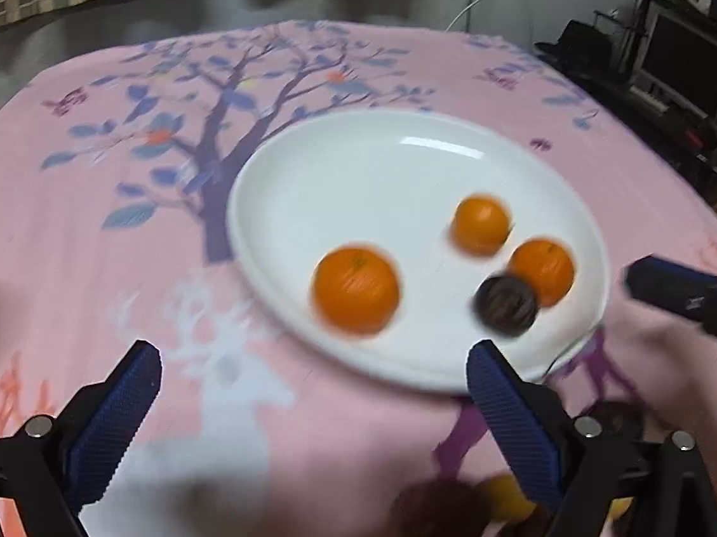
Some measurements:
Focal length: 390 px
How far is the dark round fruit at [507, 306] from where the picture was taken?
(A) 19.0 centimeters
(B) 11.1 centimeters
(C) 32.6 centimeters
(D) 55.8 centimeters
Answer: (A)
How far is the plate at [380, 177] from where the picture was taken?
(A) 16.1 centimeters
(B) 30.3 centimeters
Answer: (B)
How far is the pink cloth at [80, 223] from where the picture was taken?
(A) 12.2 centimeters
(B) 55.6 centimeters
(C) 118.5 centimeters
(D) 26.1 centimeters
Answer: (D)
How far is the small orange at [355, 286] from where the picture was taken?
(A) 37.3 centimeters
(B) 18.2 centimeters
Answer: (B)
